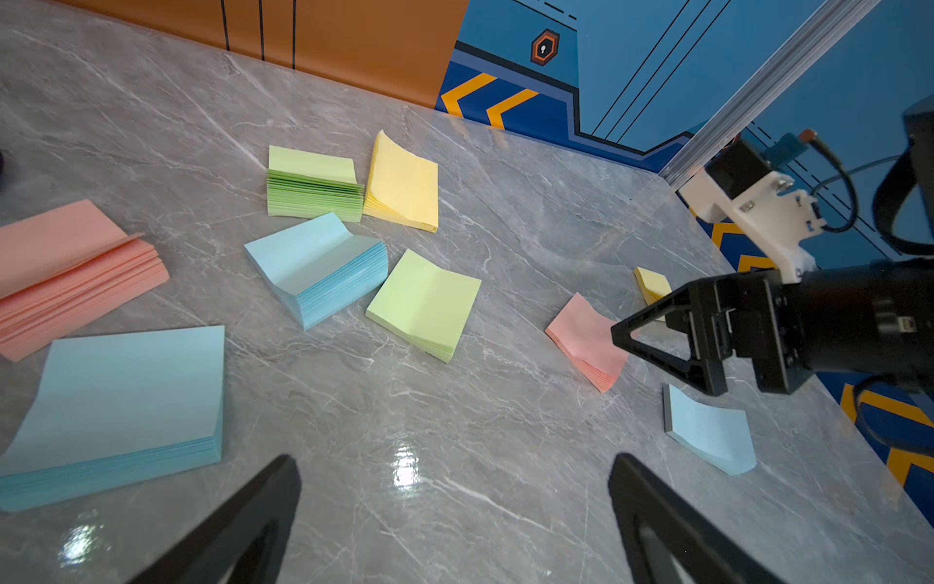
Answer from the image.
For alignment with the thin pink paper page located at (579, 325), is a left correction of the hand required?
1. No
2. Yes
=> 1
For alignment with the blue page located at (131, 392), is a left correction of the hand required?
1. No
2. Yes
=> 2
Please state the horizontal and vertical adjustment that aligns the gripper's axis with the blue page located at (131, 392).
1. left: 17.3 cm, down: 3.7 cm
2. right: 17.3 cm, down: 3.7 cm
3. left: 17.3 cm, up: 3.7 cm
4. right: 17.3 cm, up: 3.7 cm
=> 1
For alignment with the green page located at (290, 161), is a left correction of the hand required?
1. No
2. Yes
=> 2
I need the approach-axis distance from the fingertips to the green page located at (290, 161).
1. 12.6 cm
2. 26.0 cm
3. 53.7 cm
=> 2
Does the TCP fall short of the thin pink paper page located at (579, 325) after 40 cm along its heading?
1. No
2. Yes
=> 1
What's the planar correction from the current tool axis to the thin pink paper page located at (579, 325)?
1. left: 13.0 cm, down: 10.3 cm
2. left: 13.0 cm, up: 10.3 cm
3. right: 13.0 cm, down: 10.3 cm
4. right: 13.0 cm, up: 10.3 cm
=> 3
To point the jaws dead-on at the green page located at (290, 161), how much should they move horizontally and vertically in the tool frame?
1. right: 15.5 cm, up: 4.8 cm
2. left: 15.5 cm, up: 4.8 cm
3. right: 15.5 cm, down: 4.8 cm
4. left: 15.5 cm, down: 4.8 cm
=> 2
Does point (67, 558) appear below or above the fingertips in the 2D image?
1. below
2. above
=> 1
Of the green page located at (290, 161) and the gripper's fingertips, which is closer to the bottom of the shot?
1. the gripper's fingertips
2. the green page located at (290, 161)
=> 1
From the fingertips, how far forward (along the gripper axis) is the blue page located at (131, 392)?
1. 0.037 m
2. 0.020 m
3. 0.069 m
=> 3
